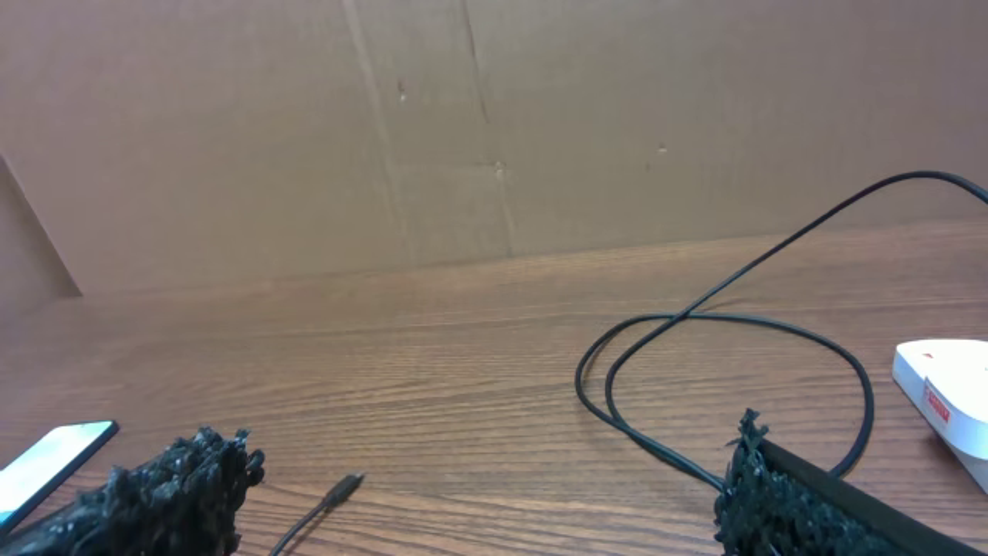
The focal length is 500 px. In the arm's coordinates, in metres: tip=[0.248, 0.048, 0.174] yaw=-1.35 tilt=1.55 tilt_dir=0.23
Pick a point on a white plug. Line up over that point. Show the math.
White plug: at (942, 365)
Going straight down, the gripper lands: below the image
Gap right in the image ≈ 0.248 m
Gap up in the image ≈ 0.183 m
Image right, in the arm's axes = (cos(yaw), sin(yaw)) = (cos(-1.35), sin(-1.35)) = (0.219, -0.976)
Image up, in the arm's axes = (-sin(yaw), cos(yaw)) = (0.976, 0.219)
Move = gap right × image right + gap up × image up = 0.248 × (0.219, -0.976) + 0.183 × (0.976, 0.219) = (0.233, -0.202) m
Goal = tip + move = (0.248, 0.048) + (0.233, -0.202) = (0.481, -0.154) m
Length of the move = √(0.233² + (-0.202)²) = 0.308 m
Already lined up (within 0.02 m)? 0.308 ≥ 0.02, so no
